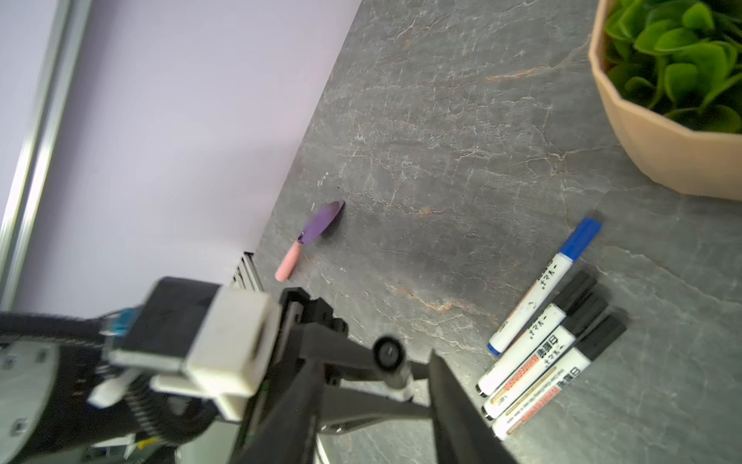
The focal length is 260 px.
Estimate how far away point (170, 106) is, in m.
0.50
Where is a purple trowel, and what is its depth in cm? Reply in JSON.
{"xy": [328, 211], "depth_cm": 46.7}
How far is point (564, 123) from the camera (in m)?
0.25
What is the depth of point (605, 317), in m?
0.20
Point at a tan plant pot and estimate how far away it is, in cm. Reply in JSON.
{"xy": [681, 150], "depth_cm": 12.5}
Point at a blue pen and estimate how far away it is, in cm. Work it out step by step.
Pixel: (588, 227)
Opposite edges: (492, 352), (594, 220)
Span in pixels = √((594 − 492)² + (352 − 220)²) = 167 px
Actual span ≈ 13.7 cm
Distance from the camera = focal length × actual span / span in pixels = 260 × 13.7 / 167 = 21.3 cm
